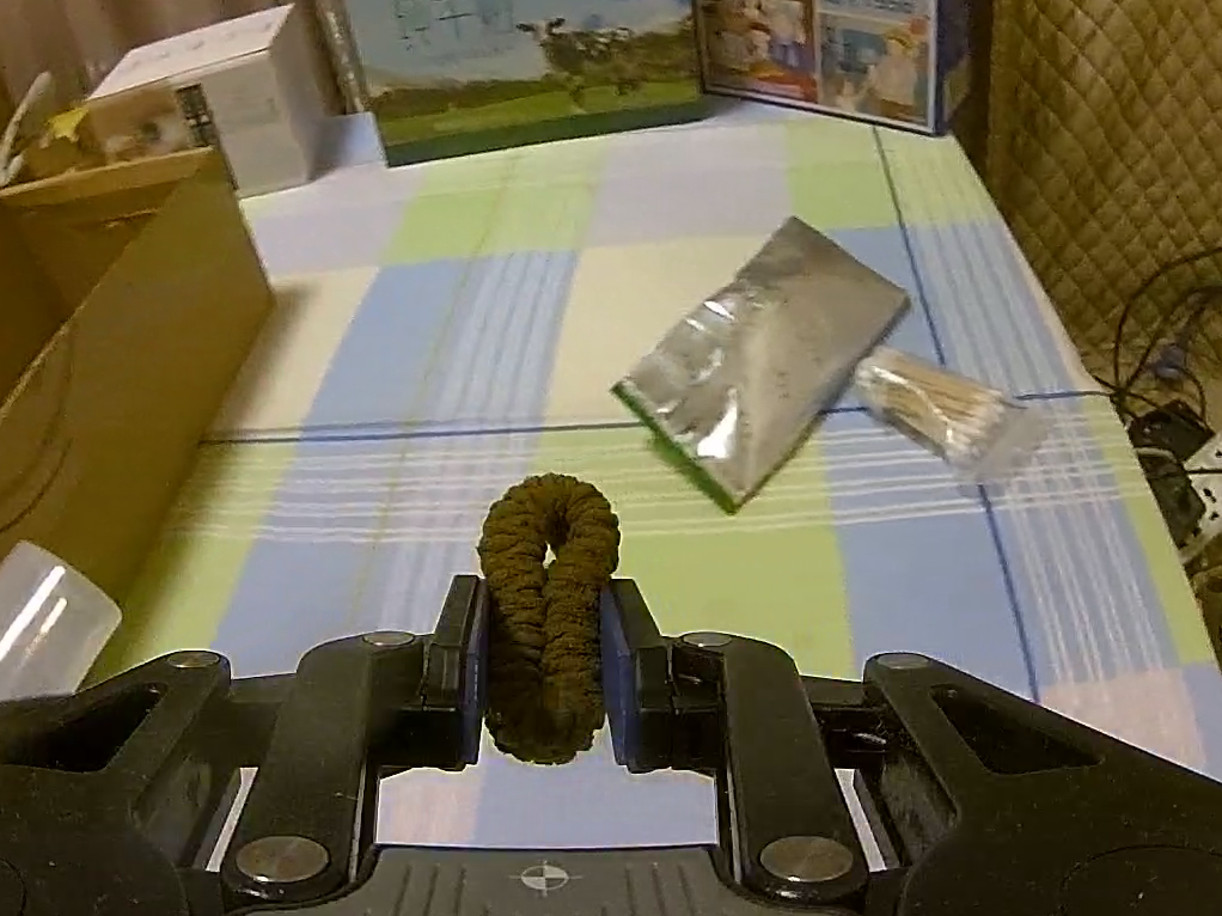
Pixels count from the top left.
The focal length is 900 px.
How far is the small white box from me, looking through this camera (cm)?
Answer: ~68.2 cm.
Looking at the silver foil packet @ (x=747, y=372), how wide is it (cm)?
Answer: ~8.2 cm.
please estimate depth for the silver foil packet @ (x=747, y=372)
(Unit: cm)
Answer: ~42.6 cm.
